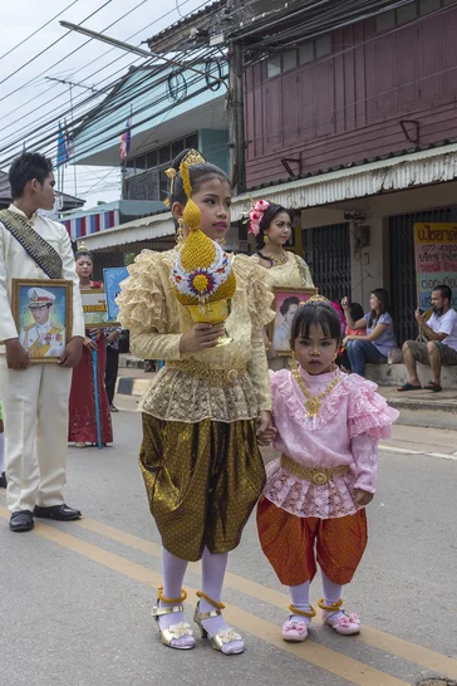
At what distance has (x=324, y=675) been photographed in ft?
10.3

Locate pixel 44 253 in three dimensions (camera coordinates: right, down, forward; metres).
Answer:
(-1.05, -0.51, 5.53)

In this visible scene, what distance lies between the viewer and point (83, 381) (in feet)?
28.1

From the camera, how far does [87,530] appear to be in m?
5.35

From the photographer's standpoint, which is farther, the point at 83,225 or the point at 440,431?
the point at 83,225

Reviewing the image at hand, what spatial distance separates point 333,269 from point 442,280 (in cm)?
350

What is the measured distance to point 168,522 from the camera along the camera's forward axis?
3352 millimetres

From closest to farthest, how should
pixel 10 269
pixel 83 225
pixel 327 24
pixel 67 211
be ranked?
pixel 10 269, pixel 327 24, pixel 83 225, pixel 67 211

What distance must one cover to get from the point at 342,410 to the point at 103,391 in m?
5.42

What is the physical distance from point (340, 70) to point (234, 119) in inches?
72.7

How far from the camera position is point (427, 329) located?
1130cm

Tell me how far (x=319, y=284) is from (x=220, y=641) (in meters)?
13.3

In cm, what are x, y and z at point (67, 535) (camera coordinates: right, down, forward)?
(-87, 104, 524)

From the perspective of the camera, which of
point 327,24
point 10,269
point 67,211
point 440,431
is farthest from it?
point 67,211

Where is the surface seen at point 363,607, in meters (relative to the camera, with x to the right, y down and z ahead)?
(0.55, 1.07, 3.90)

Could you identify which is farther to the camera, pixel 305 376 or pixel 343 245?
pixel 343 245

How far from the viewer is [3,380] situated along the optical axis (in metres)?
5.46

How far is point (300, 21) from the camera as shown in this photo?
15177 millimetres

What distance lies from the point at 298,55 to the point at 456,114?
4.13 meters

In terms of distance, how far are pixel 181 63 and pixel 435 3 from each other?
4283mm

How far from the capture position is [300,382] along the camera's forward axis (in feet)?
11.6

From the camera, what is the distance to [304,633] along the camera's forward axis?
137 inches

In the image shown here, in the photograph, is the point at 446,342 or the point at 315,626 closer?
the point at 315,626
